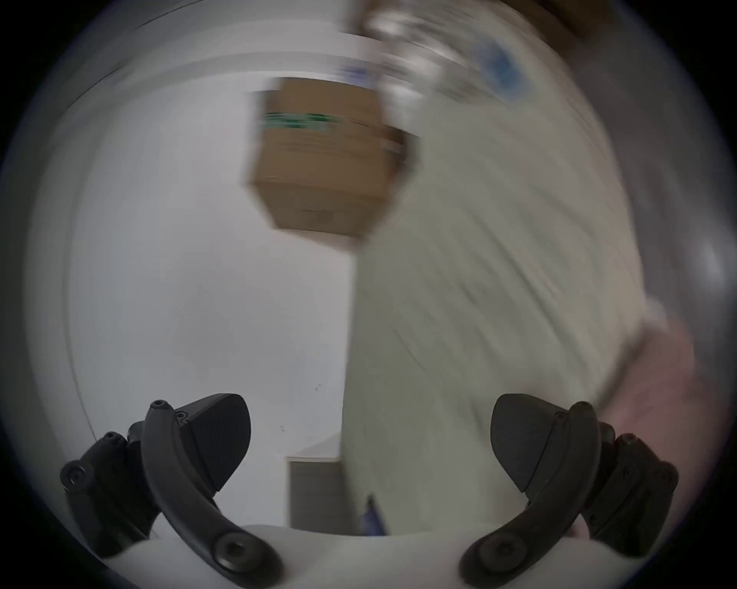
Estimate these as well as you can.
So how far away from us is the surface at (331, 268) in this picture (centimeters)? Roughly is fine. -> Around 126 centimeters.
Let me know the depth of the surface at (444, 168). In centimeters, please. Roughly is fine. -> Around 41 centimeters.
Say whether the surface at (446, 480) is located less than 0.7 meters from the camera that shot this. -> Yep.
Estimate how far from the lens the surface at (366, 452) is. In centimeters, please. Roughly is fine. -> Around 65 centimeters.
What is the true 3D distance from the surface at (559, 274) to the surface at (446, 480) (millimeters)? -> Around 377 millimeters.
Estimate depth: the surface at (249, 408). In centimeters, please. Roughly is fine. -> Around 112 centimeters.
